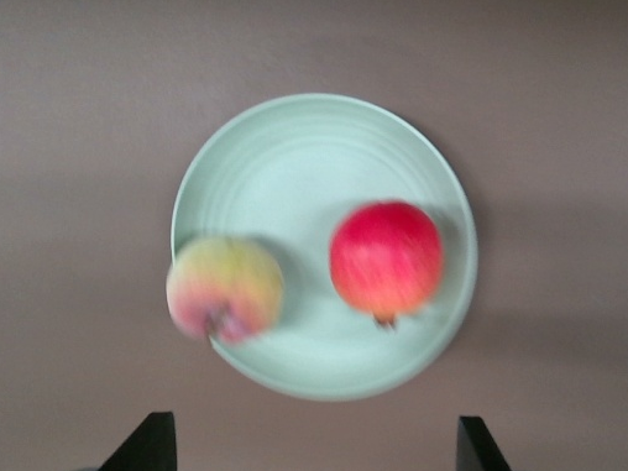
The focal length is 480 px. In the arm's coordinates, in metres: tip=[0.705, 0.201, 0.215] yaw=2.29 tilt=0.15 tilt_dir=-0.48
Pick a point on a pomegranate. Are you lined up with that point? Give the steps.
Pomegranate: at (387, 249)
Spot straight below the gripper: (366, 305)
Offset right in the image ~ 0.013 m
Offset up in the image ~ 0.038 m
Image right, in the arm's axes = (cos(yaw), sin(yaw)) = (cos(2.29), sin(2.29)) = (-0.659, 0.752)
Image up, in the arm's axes = (-sin(yaw), cos(yaw)) = (-0.752, -0.659)
Move = offset right * image right + offset up * image up = 0.013 * (-0.659, 0.752) + 0.038 * (-0.752, -0.659) = (-0.037, -0.015) m
New position = tip + move = (0.705, 0.201) + (-0.037, -0.015) = (0.668, 0.186) m
Distance to move = sqrt((-0.037)**2 + (-0.015)**2) = 0.040 m
Lined up (within 0.02 m)? 0.040 >= 0.02, so no
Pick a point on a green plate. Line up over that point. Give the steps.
Green plate: at (277, 178)
Spot straight below the gripper: (366, 305)
Offset right in the image ~ -0.076 m
Offset up in the image ~ 0.081 m
Image right, in the arm's axes = (cos(yaw), sin(yaw)) = (cos(2.29), sin(2.29)) = (-0.659, 0.752)
Image up, in the arm's axes = (-sin(yaw), cos(yaw)) = (-0.752, -0.659)
Move = offset right * image right + offset up * image up = -0.076 * (-0.659, 0.752) + 0.081 * (-0.752, -0.659) = (-0.011, -0.111) m
New position = tip + move = (0.705, 0.201) + (-0.011, -0.111) = (0.694, 0.090) m
Distance to move = sqrt((-0.011)**2 + (-0.111)**2) = 0.112 m
Already lined up (within 0.02 m)? 0.112 >= 0.02, so no
